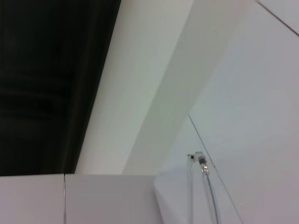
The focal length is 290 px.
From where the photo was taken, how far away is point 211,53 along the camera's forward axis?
1.149 metres

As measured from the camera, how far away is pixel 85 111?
2.839m

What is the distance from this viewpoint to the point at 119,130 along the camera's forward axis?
193.2 centimetres

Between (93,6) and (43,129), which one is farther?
(43,129)

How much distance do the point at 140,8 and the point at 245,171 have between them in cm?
128.7

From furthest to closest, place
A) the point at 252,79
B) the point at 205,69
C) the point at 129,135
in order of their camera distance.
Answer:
the point at 129,135 → the point at 205,69 → the point at 252,79

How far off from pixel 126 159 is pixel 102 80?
94.5 cm

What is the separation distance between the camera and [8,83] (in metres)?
2.568

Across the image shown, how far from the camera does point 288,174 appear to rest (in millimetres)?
573

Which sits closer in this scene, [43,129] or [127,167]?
[127,167]

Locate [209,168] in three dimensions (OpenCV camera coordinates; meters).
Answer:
(0.174, 0.164, 0.831)

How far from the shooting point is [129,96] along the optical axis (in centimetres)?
179.1

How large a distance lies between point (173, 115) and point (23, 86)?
1.809 m

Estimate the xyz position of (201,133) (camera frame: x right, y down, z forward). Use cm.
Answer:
(16.0, 6.4, 87.3)

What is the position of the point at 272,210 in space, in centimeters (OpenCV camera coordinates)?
(26.0, 20.8, 60.8)

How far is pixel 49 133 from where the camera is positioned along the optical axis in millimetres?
3028

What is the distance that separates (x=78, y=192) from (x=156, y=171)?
1.274 ft

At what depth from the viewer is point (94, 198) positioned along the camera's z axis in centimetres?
108.5

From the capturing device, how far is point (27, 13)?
222.4cm

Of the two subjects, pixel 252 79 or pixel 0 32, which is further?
pixel 0 32

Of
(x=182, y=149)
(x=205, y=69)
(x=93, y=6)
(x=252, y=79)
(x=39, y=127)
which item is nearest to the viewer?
(x=252, y=79)

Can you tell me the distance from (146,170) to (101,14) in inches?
52.50

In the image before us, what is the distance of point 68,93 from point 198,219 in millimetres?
2120
